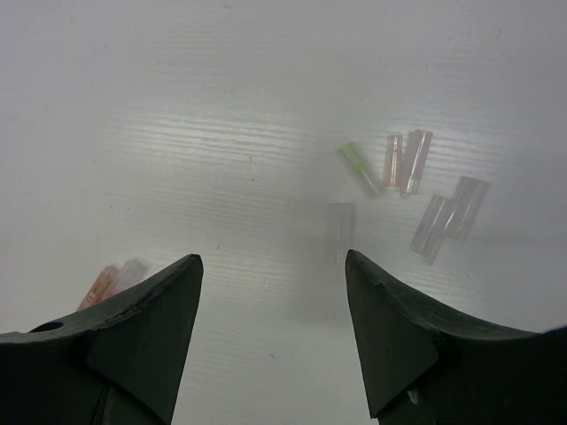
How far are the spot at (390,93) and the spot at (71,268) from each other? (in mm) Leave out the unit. 277
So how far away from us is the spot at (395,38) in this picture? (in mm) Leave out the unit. 217
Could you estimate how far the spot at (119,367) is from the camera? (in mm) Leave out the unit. 76
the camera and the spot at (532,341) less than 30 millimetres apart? no
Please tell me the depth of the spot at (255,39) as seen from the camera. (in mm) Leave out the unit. 233
